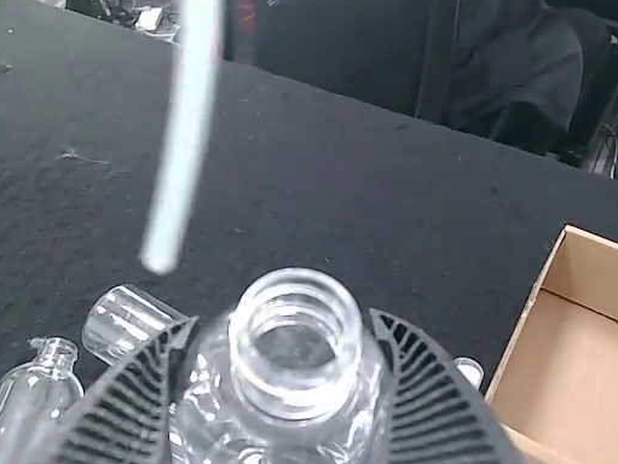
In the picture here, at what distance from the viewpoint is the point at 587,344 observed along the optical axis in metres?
0.312

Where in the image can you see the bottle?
(296,365)

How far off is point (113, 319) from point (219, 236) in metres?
0.095

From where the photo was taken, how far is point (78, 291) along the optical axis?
1.055 feet

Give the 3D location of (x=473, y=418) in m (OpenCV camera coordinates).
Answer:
(0.027, 0.031, 0.092)

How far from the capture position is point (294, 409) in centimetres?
9.8

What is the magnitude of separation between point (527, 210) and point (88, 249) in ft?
0.959

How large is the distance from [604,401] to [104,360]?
260 millimetres

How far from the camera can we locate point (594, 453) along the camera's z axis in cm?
26.9

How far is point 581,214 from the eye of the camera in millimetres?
381

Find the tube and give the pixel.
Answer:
(185, 117)

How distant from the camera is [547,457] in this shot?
0.714 ft

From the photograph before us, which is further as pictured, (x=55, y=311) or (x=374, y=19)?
(x=374, y=19)

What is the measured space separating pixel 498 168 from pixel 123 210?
0.270 meters

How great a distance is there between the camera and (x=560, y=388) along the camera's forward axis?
0.292m

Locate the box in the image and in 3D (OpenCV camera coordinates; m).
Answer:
[606, 359], at (0.161, 0.069, 0.306)

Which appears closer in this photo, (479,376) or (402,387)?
(402,387)

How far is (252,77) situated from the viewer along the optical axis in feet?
1.601

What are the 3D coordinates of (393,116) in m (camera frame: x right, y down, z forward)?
(0.069, -0.095, 0.452)

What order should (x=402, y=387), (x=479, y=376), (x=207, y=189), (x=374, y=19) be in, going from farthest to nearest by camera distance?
(x=374, y=19), (x=207, y=189), (x=479, y=376), (x=402, y=387)

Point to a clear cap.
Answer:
(127, 320)
